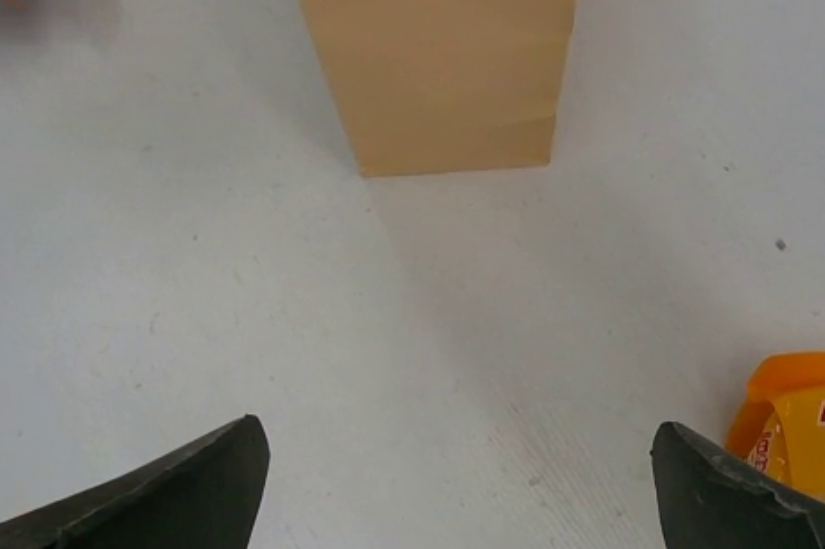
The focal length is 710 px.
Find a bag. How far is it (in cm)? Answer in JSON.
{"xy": [438, 18], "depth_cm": 29.4}
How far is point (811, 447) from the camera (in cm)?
31.2
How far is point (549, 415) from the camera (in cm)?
37.7
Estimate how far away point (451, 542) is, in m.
0.360
